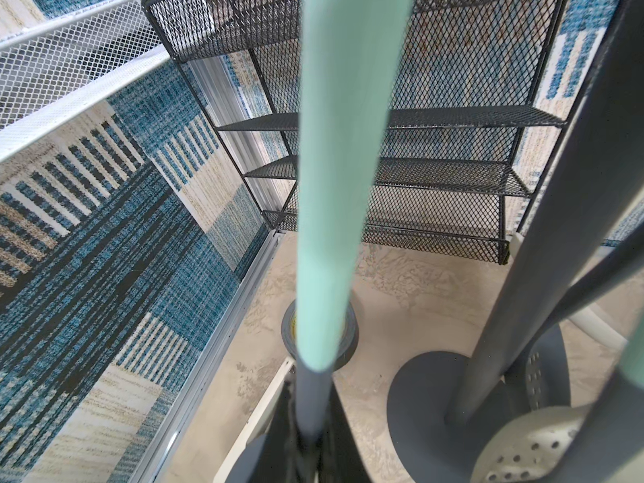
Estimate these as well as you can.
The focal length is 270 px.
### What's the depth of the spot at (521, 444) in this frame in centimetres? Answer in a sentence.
The image puts the spot at (521, 444) at a depth of 16.3 cm.

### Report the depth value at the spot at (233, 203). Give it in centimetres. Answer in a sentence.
From the lens, the spot at (233, 203) is about 51.8 cm away.

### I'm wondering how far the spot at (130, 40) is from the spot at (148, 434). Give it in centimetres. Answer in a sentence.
The actual distance between the spot at (148, 434) and the spot at (130, 40) is close to 50.3 cm.

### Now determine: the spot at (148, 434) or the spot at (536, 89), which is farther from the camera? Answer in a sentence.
Of the spot at (148, 434) and the spot at (536, 89), the one sitting further away is the spot at (148, 434).

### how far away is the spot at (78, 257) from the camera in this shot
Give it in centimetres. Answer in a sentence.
The image puts the spot at (78, 257) at a depth of 29.5 cm.

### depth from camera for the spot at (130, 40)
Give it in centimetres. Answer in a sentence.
The distance from the camera to the spot at (130, 40) is 28.0 cm.

